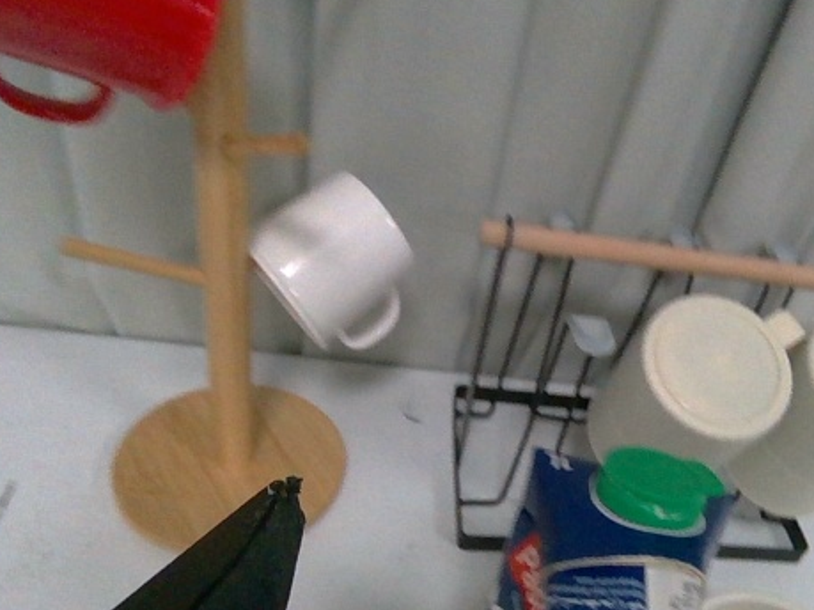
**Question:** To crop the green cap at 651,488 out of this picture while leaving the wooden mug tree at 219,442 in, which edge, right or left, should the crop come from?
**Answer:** right

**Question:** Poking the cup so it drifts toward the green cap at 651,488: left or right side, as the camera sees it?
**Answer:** left

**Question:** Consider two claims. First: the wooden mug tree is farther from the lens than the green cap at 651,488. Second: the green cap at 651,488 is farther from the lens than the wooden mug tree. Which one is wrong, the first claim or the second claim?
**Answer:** the second claim

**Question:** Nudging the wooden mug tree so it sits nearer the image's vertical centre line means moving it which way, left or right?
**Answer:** right

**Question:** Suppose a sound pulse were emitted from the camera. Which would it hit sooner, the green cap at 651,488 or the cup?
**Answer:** the green cap

